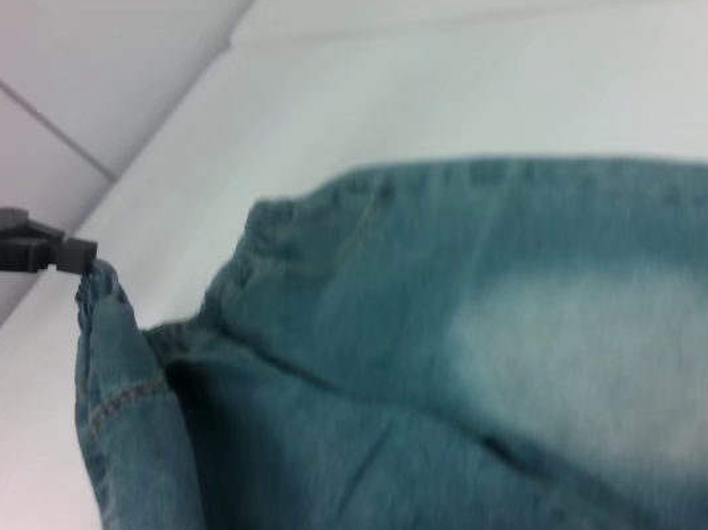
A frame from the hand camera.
Input: How far is point x=619, y=265 from me, looking through this camera?
Output: About 37.8 centimeters
Input: How far is point x=121, y=514 from me, looking through this camera?
Output: About 39.7 centimeters
Input: How far is point x=162, y=308 from me, looking through this camera?
Output: About 66.2 centimeters
Input: How far is point x=436, y=428 from me, looking through this camera?
Output: About 37.9 centimeters
